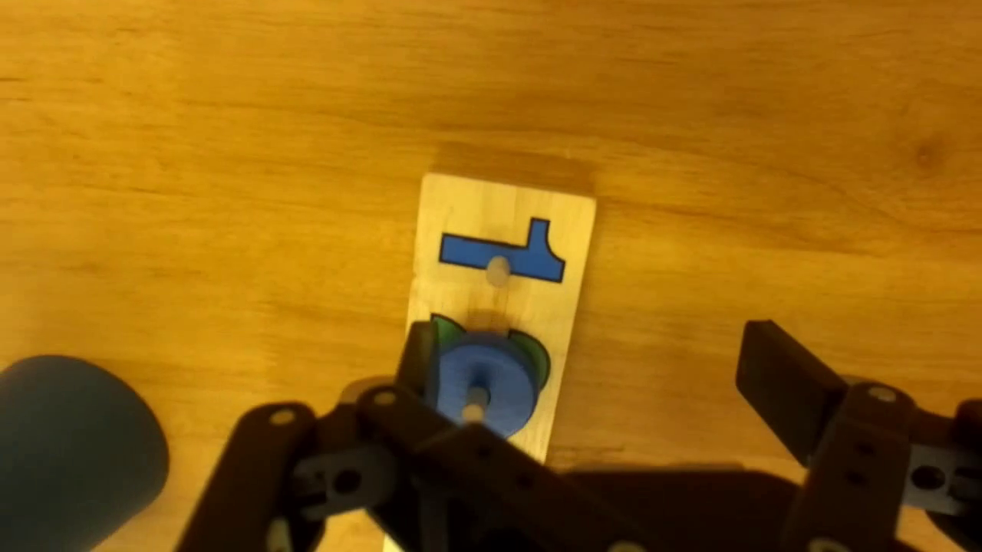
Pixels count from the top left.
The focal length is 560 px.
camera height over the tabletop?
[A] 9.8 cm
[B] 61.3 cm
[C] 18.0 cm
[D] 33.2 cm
[C] 18.0 cm

